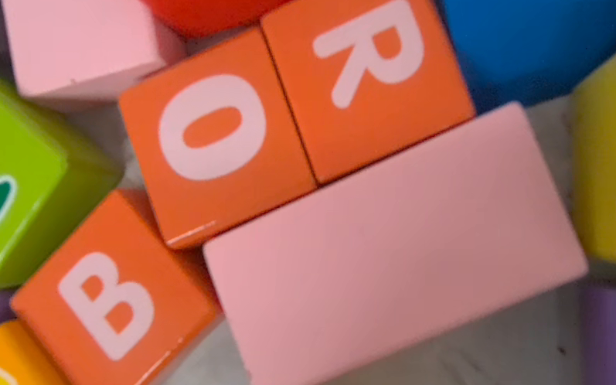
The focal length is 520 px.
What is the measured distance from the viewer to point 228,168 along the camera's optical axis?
0.093 meters

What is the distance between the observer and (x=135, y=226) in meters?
0.096

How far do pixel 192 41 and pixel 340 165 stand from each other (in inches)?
1.64

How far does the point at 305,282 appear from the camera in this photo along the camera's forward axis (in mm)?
90

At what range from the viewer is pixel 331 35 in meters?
0.091

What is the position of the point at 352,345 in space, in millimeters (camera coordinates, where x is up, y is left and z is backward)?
(-24, -8, -88)

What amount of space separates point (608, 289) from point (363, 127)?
0.155 feet

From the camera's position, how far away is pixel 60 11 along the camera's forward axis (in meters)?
0.101

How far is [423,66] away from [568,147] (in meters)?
0.033

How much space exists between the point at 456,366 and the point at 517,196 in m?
0.034

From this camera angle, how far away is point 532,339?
0.096m

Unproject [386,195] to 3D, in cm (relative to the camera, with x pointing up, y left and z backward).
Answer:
(-0.1, -1.4, -8.8)

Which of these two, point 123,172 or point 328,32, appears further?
point 123,172

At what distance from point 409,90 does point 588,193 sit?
0.113 ft

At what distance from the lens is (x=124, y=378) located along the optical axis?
0.095 m

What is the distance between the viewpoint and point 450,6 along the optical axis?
8.7 cm

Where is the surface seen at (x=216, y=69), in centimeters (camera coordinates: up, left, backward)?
(2.0, 1.6, -9.5)

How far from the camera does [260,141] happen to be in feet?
0.304

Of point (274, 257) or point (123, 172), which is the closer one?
point (274, 257)

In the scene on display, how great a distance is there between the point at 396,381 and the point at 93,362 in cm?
5.7
